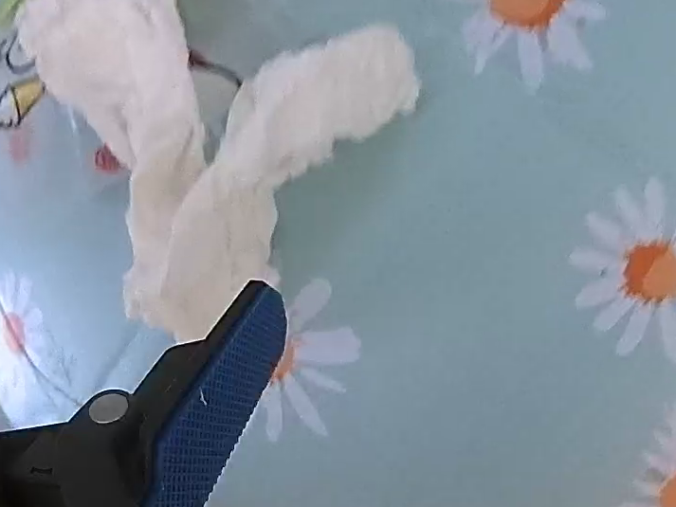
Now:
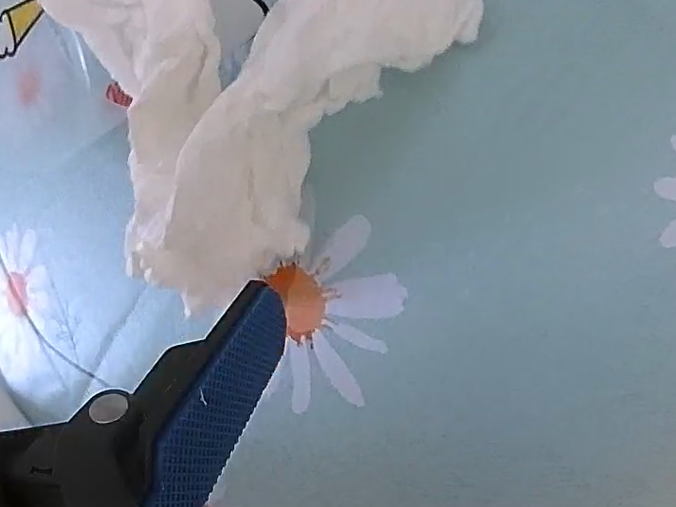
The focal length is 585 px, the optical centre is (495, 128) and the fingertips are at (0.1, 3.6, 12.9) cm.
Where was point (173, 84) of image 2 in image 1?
[165, 159]
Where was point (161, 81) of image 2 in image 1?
[156, 157]
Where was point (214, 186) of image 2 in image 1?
[200, 245]
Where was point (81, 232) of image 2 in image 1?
[75, 280]
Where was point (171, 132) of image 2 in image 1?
[163, 198]
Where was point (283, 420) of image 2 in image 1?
[259, 447]
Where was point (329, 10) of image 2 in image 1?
[293, 96]
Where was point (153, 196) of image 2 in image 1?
[150, 254]
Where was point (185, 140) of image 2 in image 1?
[177, 208]
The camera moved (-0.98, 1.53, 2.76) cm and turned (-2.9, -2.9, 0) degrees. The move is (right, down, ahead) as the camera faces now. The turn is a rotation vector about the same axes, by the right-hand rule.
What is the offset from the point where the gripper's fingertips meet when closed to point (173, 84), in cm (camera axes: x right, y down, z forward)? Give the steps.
Same point in image 1: (165, 159)
Lens distortion: too large to triangulate
Estimated depth ≈ 12.1 cm
Right of the camera ≈ -7.5 cm
Down from the camera ≈ -1.0 cm
From the fingertips = (right, down, depth) - fingertips = (-7.5, -1.0, 12.1) - (0.1, 3.6, 12.9) = (-7.6, -4.6, -0.8) cm
If I closed now, would that point be between the fingertips? no
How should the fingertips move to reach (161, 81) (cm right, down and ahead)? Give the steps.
Same point in image 1: (156, 157)
Lens distortion: too large to triangulate
Estimated depth ≈ 11.9 cm
Right of the camera ≈ -7.7 cm
Down from the camera ≈ -1.1 cm
From the fingertips = (right, down, depth) - fingertips = (-7.7, -1.1, 11.9) - (0.1, 3.6, 12.9) = (-7.8, -4.7, -1.0) cm
If I closed now, would that point be between the fingertips? no
